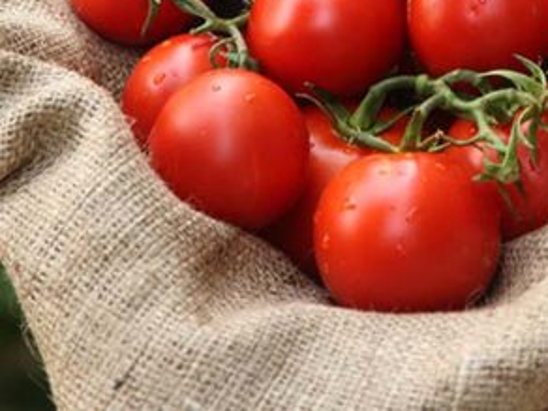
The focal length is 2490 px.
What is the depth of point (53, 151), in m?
0.884
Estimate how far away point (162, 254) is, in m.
0.846
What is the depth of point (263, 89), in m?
0.892
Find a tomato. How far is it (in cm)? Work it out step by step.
Pixel: (406, 235)
Edges: (314, 226), (500, 243)
Size in the image = sqrt((500 - 314)^2 + (243 - 226)^2) = 187 px
True size ≈ 6.4 cm
Distance = focal length * true size / size in the image = 2490 * 6.4 / 187 = 85.2 cm
